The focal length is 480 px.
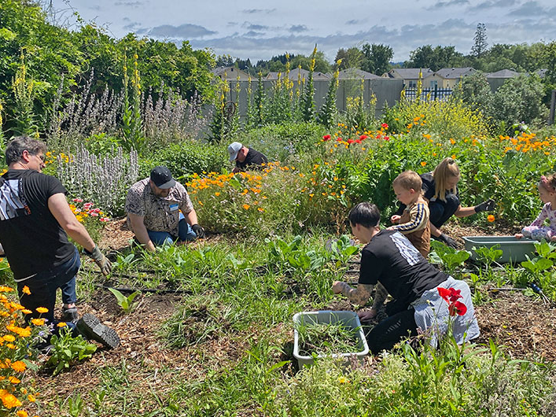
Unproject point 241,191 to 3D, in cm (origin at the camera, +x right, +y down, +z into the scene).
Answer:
(-45, -21, 585)

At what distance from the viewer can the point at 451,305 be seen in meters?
2.46

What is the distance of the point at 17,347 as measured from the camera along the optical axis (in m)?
2.52

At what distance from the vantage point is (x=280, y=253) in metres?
4.20

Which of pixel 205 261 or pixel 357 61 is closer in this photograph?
pixel 205 261

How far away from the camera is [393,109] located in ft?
45.8

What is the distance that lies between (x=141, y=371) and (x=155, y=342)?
318 mm

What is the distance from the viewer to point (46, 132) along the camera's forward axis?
8.54m

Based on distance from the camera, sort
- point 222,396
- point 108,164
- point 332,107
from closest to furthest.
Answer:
point 222,396 < point 108,164 < point 332,107

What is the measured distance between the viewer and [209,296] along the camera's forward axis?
3.79 metres

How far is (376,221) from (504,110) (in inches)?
669

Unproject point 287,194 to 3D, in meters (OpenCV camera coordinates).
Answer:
(0.12, -0.17, 5.91)

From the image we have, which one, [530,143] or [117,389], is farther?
[530,143]

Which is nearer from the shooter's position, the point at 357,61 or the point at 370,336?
the point at 370,336

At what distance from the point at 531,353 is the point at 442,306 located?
2.20 ft

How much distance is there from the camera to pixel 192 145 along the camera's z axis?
9130mm

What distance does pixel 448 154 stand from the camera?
6434 mm

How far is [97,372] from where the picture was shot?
122 inches

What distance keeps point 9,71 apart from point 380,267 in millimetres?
8567

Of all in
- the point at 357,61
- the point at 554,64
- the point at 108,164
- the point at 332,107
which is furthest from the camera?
the point at 357,61

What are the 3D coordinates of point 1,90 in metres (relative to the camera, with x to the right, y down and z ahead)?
(-5.00, -2.13, 8.64)

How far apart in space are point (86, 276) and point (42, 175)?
1.55 m

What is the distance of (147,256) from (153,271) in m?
0.15
